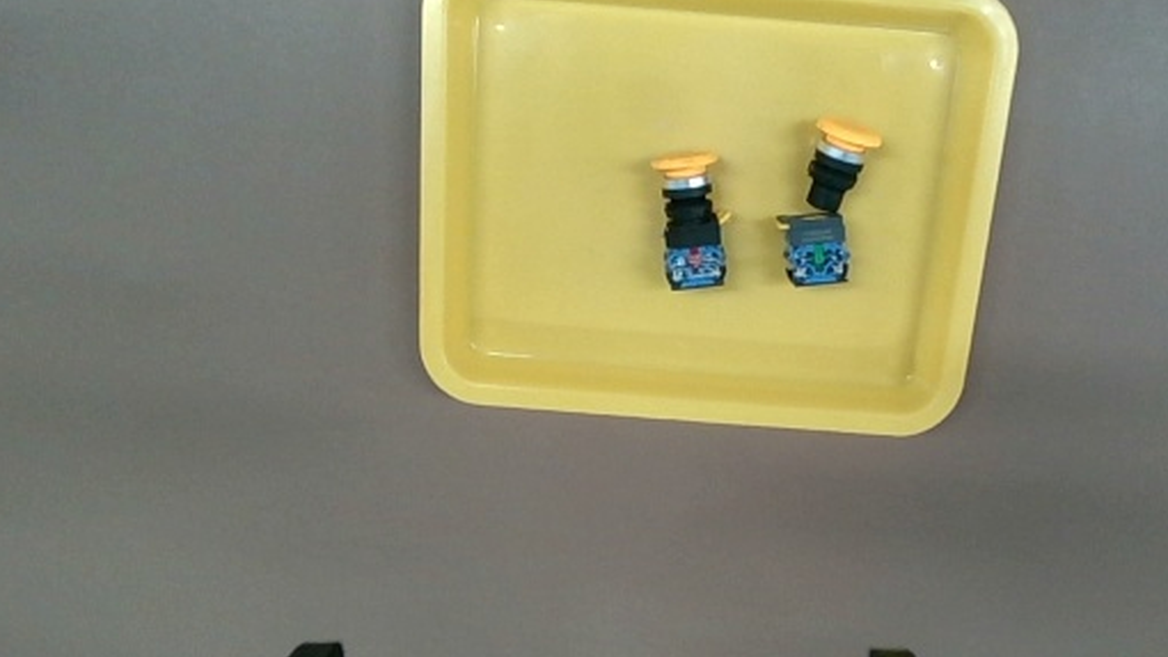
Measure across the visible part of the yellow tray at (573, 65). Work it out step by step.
Actual size ≈ 33.0 cm
Edge pixels: (422, 169), (990, 214)
Apparent size = √((990 − 422)² + (214 − 169)²) = 570 px
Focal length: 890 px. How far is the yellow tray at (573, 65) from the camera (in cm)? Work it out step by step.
Depth = focal length × actual size / apparent size = 890 × 33.0 / 570 = 51.5 cm
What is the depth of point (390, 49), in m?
0.52
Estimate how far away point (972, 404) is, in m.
0.57
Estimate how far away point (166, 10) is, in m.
0.52
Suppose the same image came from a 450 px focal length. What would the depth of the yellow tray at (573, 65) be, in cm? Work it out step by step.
Depth = focal length × actual size / apparent size = 450 × 33.0 / 570 = 26.1 cm
